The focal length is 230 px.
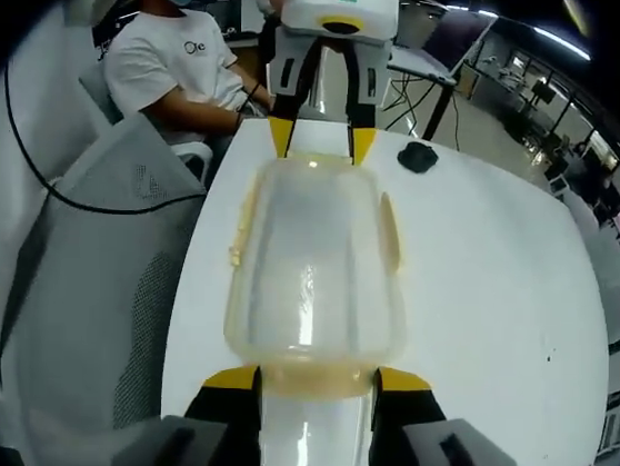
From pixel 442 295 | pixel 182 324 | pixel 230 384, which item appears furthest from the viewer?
pixel 442 295

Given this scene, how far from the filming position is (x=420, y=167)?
390mm

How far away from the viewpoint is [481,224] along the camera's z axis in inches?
13.57

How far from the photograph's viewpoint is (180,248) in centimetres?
29.2

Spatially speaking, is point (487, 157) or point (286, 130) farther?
point (487, 157)

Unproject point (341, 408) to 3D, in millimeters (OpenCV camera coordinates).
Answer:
(31, 175, 184)

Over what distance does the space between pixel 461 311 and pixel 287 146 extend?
0.957ft

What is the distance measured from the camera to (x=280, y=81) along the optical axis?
0.17 meters

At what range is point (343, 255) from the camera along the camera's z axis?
0.23m

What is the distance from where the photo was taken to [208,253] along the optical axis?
0.27 meters

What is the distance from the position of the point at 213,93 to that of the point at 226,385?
0.74m

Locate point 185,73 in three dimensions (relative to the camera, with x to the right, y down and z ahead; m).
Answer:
(-0.362, -0.474, 0.494)

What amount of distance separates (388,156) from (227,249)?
0.33 meters

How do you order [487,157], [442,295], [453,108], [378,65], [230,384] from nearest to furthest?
[230,384], [378,65], [442,295], [487,157], [453,108]

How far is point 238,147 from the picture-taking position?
391mm

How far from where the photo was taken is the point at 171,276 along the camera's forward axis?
272 millimetres

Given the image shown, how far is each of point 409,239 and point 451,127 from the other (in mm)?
2617

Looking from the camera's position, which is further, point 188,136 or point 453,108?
point 453,108

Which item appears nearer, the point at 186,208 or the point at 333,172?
the point at 333,172

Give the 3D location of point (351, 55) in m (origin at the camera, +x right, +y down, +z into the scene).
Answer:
(0.034, -0.151, 0.153)

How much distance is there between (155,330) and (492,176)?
74.6cm

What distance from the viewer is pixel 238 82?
65.3 cm

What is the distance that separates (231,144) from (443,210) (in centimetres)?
39.4
